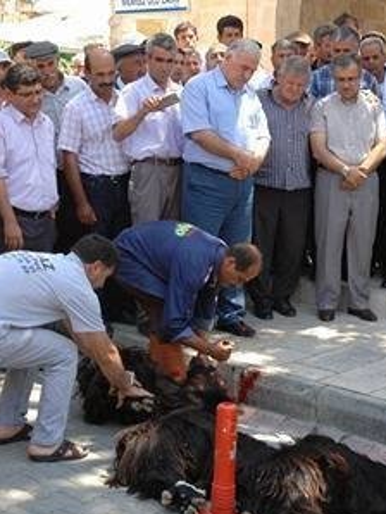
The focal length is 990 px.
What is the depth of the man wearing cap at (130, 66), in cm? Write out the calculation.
Opposite edges: (121, 44), (121, 89)
Real span: about 37.8 cm
Apparent span = 89 - 44 = 45 px
Distance from the camera = focal length * real span / apparent span = 990 * 37.8 / 45 = 831.6 cm
